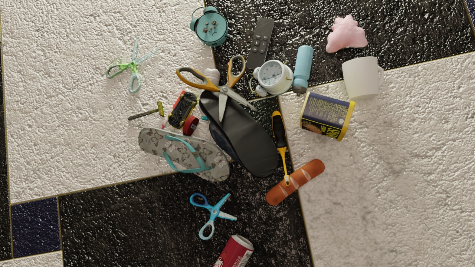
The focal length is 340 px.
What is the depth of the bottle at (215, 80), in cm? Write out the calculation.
Edges: (212, 68), (208, 120)
Physical size ~ 13.8 cm
Apparent size = sqrt((212 - 208)**2 + (120 - 68)**2) = 52 px
Distance = focal length * physical size / apparent size = 340 * 13.8 / 52 = 90.2 cm
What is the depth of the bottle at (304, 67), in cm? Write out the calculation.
Edges: (306, 45), (298, 96)
Physical size ~ 13.2 cm
Apparent size = sqrt((306 - 298)**2 + (96 - 45)**2) = 52 px
Distance = focal length * physical size / apparent size = 340 * 13.2 / 52 = 86.3 cm
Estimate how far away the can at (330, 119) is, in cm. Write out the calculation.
Edges: (302, 108), (349, 122)
Physical size ~ 11.6 cm
Apparent size = sqrt((349 - 302)**2 + (122 - 108)**2) = 49 px
Distance = focal length * physical size / apparent size = 340 * 11.6 / 49 = 80.5 cm
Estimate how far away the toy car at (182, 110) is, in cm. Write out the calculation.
Edges: (192, 93), (172, 126)
Physical size ~ 10.5 cm
Apparent size = sqrt((192 - 172)**2 + (126 - 93)**2) = 39 px
Distance = focal length * physical size / apparent size = 340 * 10.5 / 39 = 91.5 cm
